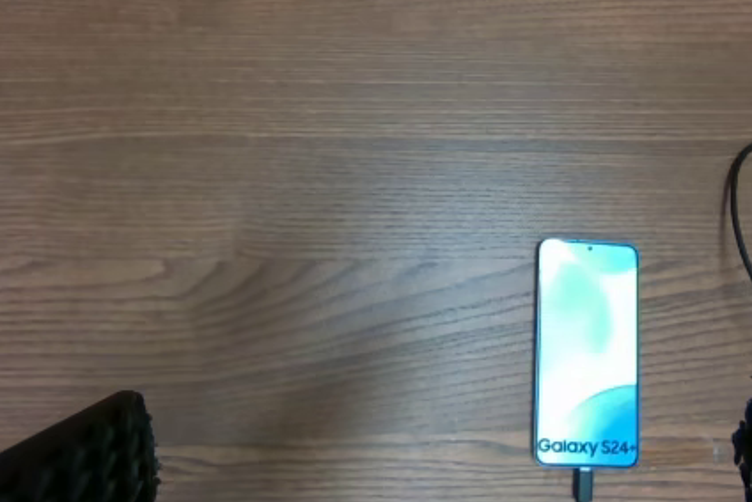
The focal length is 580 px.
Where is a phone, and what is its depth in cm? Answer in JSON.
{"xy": [584, 433], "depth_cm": 40.1}
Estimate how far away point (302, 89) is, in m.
0.42
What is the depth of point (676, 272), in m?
0.44
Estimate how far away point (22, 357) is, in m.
0.37
